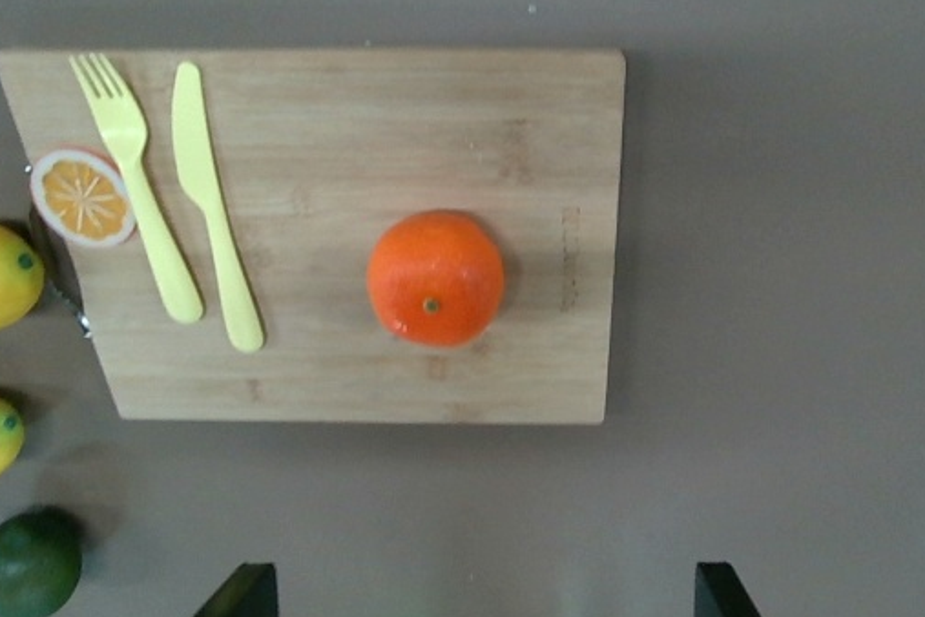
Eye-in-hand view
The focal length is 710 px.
Image vertical correction to aim the gripper at the orange slice disc at [86, 199] - Up.
fingertip-to-yellow plastic fork at [132, 179] lateral offset - Left by 8.4 inches.
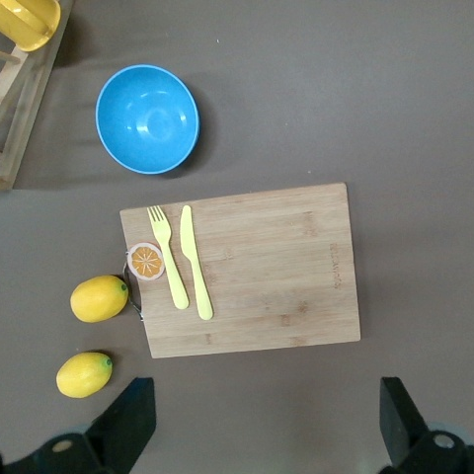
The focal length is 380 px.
fingertip-to-cutting board at [261, 267] lateral offset - Left by 1.4 inches.
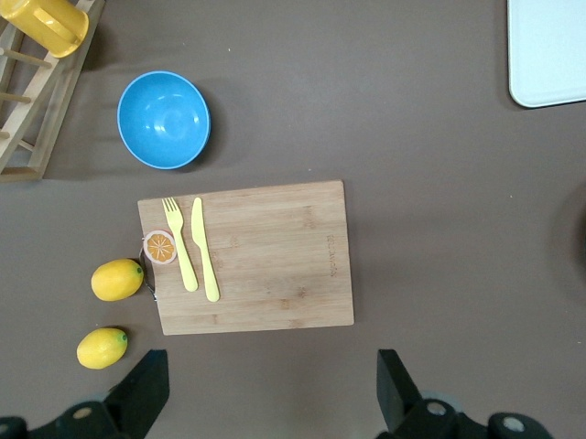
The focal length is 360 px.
fingertip-to-cutting board at [252, 255] lateral offset - Left by 2.4 inches.
